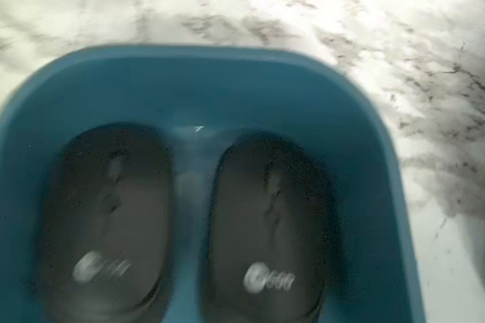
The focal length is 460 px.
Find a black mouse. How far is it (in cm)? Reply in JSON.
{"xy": [105, 228], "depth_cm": 19.5}
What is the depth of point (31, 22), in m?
0.265
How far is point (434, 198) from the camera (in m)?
0.259
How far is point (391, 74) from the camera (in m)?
0.286
